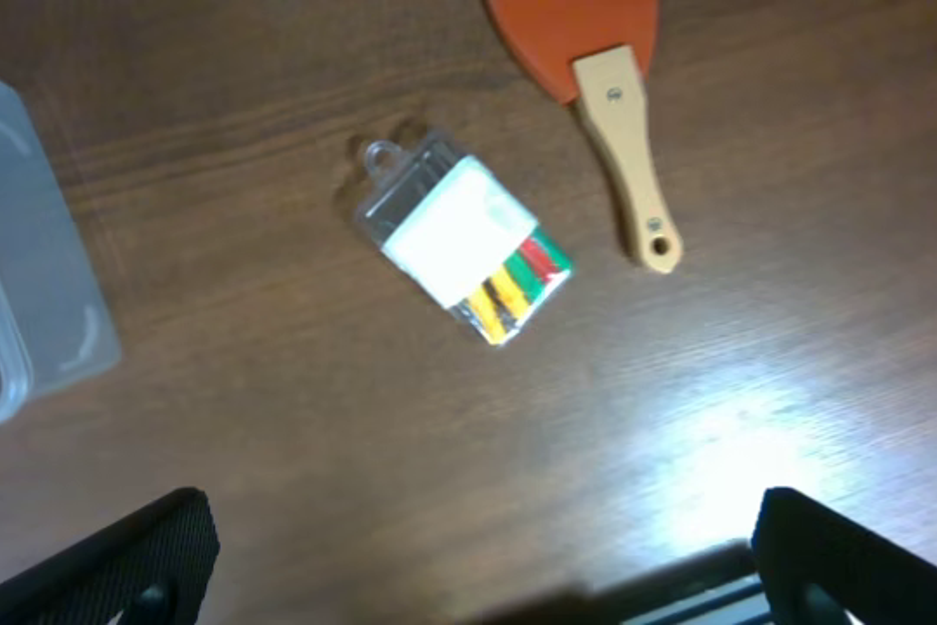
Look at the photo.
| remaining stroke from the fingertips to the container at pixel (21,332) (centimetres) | 13.4 |
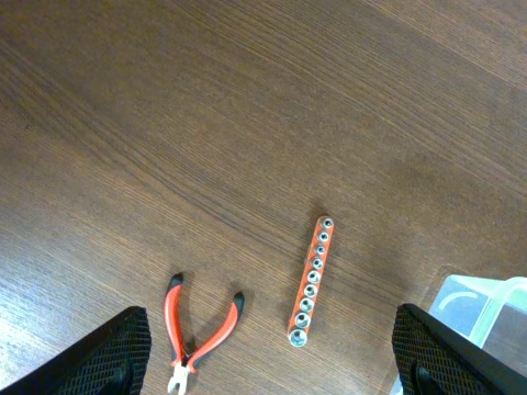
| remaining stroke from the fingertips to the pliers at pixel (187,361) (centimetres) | 15.5 |
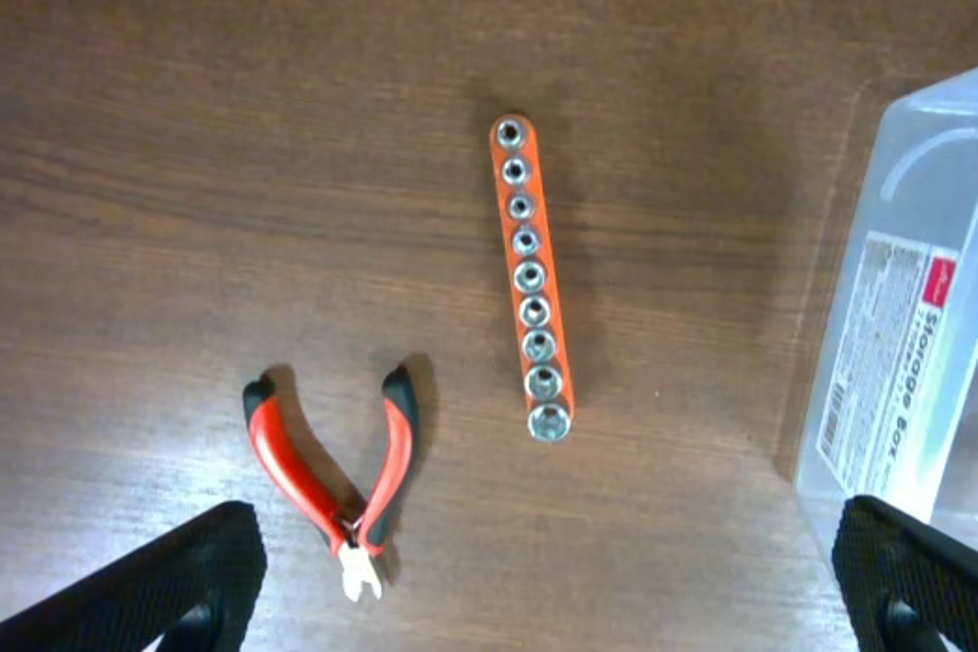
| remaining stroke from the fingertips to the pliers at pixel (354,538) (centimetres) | 12.1 |
